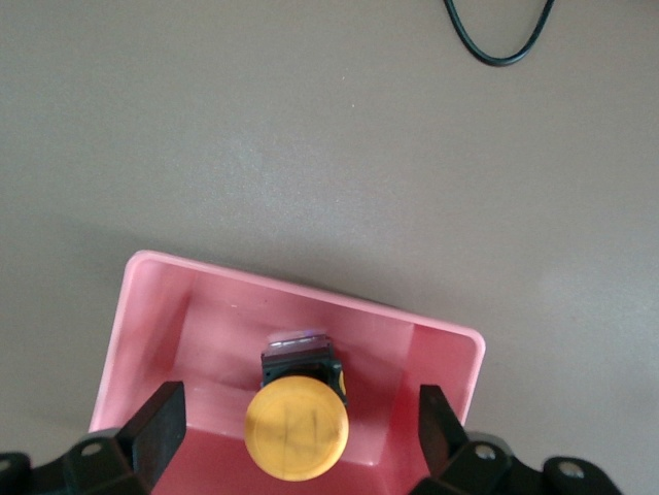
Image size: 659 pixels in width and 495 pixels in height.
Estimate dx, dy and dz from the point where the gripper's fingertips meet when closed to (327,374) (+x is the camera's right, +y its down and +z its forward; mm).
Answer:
(9, -2, 20)

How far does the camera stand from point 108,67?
214 millimetres

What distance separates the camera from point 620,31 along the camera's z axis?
23.0 cm

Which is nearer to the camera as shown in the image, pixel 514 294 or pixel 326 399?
pixel 326 399

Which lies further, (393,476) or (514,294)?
(514,294)

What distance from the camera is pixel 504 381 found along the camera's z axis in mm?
233

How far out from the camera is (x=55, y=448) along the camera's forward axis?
0.219 metres

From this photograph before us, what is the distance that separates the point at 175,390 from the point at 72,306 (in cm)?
11.6

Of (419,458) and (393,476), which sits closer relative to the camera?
(419,458)

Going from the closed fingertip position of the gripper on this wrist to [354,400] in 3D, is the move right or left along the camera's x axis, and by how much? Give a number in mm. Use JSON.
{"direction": "right", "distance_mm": 24}

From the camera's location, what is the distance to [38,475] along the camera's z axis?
0.337 ft

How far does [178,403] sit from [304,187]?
0.126 metres

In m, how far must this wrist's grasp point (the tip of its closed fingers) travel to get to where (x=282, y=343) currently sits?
0.057

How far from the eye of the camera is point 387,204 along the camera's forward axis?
225 mm

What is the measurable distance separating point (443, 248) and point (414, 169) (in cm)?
4.8

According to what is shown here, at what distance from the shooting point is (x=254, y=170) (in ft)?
0.723

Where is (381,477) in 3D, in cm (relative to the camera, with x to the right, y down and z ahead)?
(2.7, 12.5, 21.7)

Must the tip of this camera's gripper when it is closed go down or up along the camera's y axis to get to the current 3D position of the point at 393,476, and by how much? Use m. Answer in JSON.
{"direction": "down", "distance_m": 0.060}

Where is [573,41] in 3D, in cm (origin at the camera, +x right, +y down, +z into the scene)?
(13.9, -12.0, 22.8)

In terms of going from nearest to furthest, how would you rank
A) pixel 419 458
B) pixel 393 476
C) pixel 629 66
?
pixel 419 458
pixel 393 476
pixel 629 66

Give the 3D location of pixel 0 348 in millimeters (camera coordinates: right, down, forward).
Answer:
(-181, 54, 215)

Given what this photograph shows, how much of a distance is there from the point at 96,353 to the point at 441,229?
205 mm

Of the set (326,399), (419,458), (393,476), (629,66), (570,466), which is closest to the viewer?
(570,466)

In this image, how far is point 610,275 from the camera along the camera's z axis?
0.771 feet

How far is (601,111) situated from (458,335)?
16.7cm

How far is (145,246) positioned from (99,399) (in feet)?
0.298

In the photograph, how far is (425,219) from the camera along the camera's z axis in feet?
0.744
